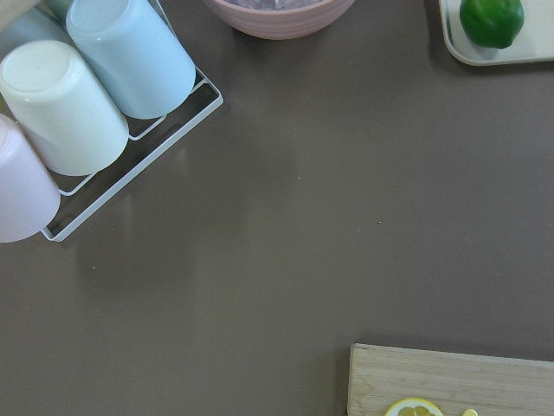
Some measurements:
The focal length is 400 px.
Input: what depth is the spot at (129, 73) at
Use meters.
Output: 0.293 meters
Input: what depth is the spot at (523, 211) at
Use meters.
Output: 0.387 meters
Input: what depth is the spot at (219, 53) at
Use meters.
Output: 0.437 meters
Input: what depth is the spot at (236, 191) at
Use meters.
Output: 0.407 meters
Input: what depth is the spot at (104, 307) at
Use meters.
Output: 0.393 meters
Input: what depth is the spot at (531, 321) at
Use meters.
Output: 0.368 meters
